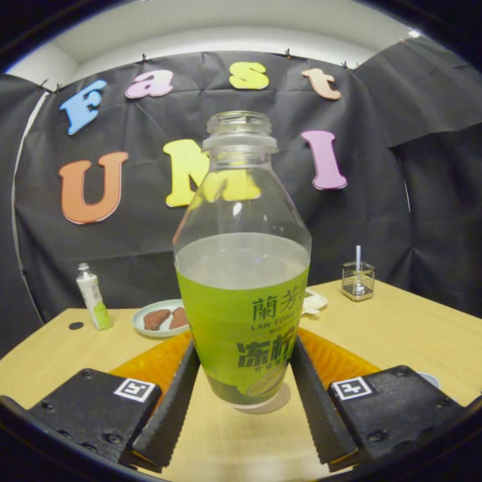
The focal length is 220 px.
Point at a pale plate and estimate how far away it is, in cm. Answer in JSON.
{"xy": [170, 303], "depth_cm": 58.3}
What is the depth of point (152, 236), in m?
0.66
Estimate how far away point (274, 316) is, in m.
0.08
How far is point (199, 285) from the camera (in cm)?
7.8
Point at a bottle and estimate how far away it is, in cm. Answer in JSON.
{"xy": [242, 243], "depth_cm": 7.6}
